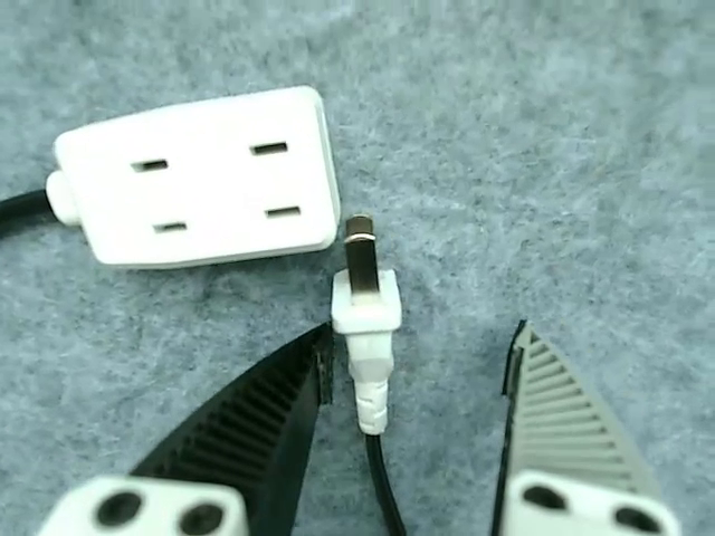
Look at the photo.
The range from the camera to the white outlet socket near (191, 178) is 3.9 in.
From the viewpoint of this photo, the surface at (200, 452) is 3.4 in away.
As far as I can tell, the carpet near (581, 135) is 4.9 in from the camera.
Measured from the camera, the surface at (694, 160) is 5.1 in away.
